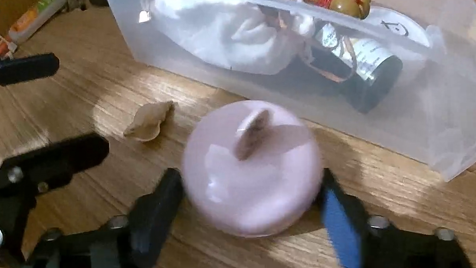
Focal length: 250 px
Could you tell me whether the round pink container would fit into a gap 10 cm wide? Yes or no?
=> yes
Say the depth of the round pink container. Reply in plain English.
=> Measured from the camera, the round pink container is 8.7 cm away.
